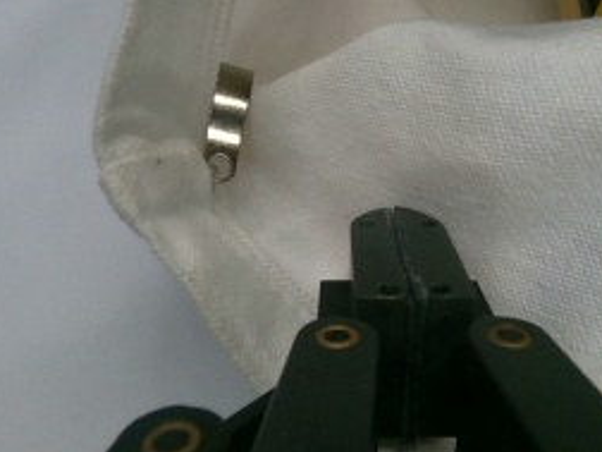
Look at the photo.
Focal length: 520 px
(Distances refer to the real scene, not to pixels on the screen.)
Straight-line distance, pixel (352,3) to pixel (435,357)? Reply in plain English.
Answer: Straight line: 9.0 cm.
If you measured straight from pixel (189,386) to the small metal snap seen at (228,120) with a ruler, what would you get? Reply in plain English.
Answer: I get 5.8 cm.
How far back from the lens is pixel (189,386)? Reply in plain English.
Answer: Estimated at 11.4 cm.
